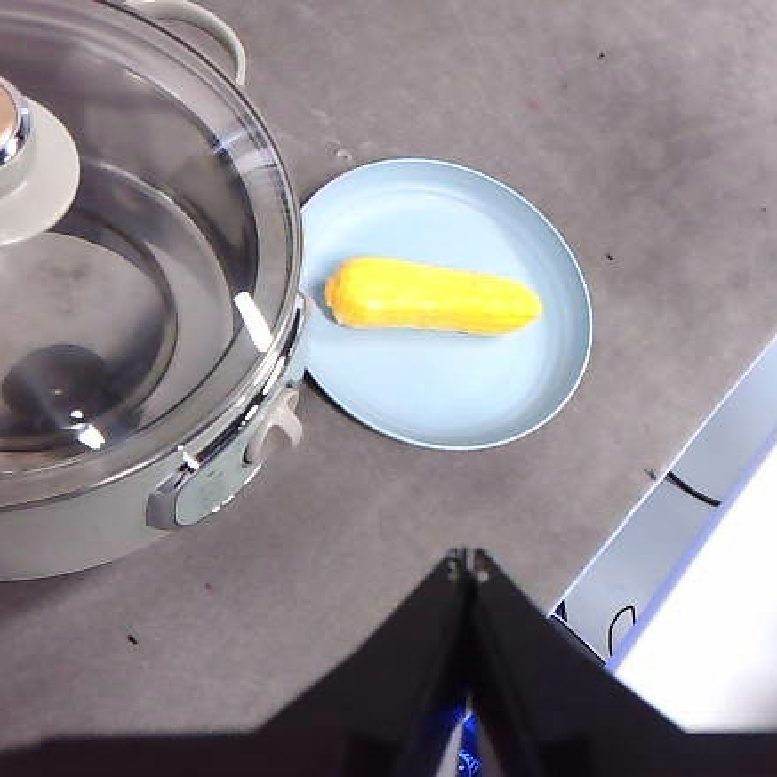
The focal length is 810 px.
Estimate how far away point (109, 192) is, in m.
0.41
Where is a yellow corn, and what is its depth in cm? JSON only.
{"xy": [372, 292], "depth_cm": 47.1}
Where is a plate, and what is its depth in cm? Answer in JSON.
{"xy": [431, 390], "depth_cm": 49.2}
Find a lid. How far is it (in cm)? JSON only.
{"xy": [91, 226], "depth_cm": 40.6}
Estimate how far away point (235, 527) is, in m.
0.44
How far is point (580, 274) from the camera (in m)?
0.53
